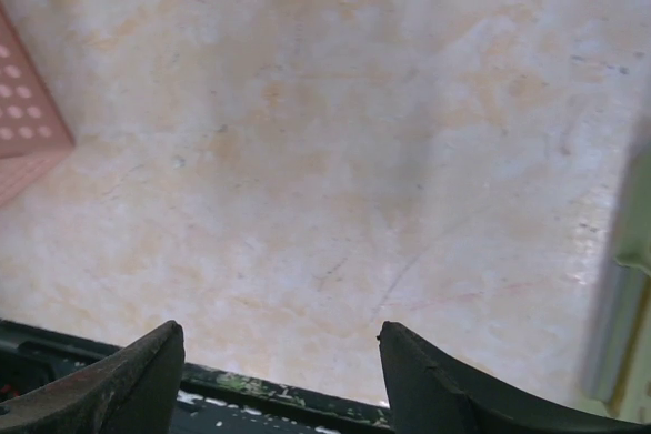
The distance between the lens and the pink basket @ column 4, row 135 is 27.8 centimetres.
With the gripper as reference, the pink basket sits to the left.
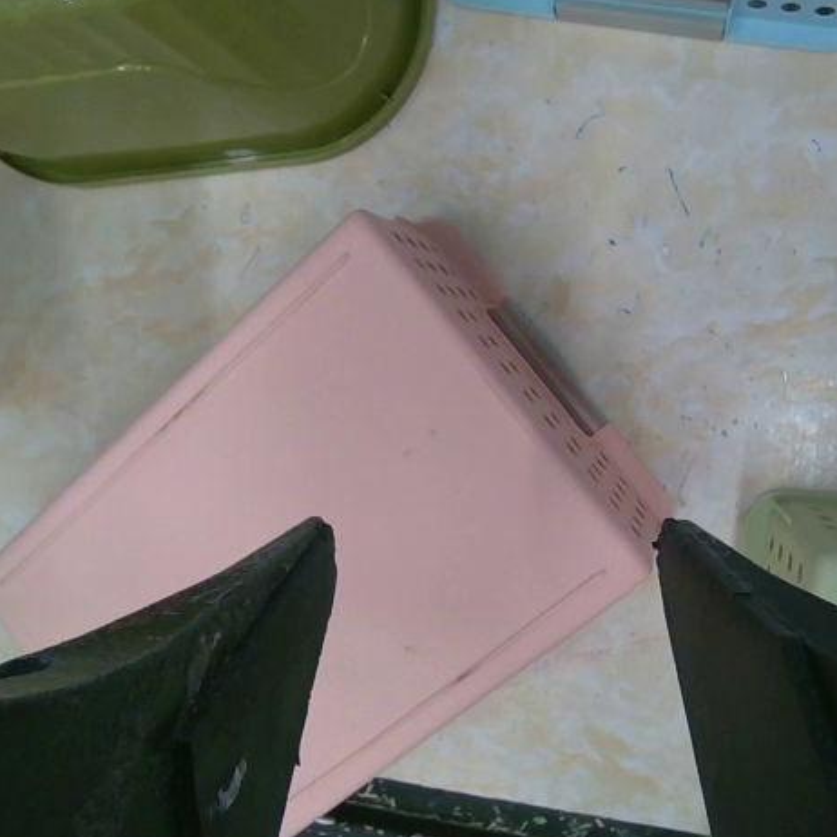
The distance between the lens and the pink container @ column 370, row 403 is 29.1 centimetres.
With the gripper as reference, the pink container sits to the left.
